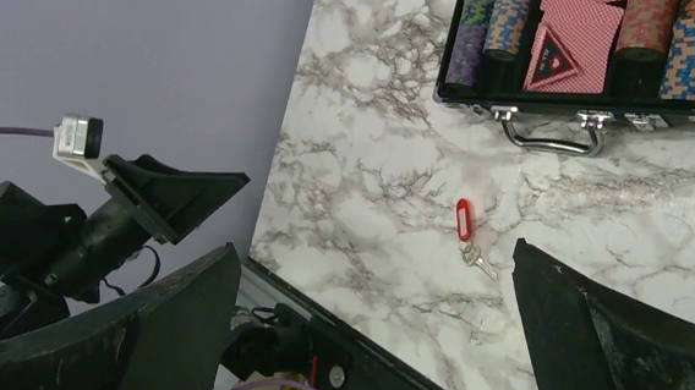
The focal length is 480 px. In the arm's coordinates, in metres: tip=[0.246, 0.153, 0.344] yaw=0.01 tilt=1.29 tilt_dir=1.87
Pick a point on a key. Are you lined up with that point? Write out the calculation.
Key: pixel (471, 253)
Going straight down, the gripper lands at: (688, 299)
Offset right in the image ≈ -0.204 m
Offset up in the image ≈ 0.063 m
Image right, in the arm's axes = (cos(yaw), sin(yaw)) = (cos(0.01), sin(0.01)) = (1.000, 0.010)
Image up, in the arm's axes = (-sin(yaw), cos(yaw)) = (-0.010, 1.000)
Move = offset right · image right + offset up · image up = -0.204 · (1.000, 0.010) + 0.063 · (-0.010, 1.000) = (-0.205, 0.061) m
New position = tip + move = (0.246, 0.153) + (-0.205, 0.061) = (0.041, 0.214) m
Distance to move = √((-0.205)² + 0.061²) = 0.214 m
Lined up (within 0.02 m)? 0.214 ≥ 0.02, so no
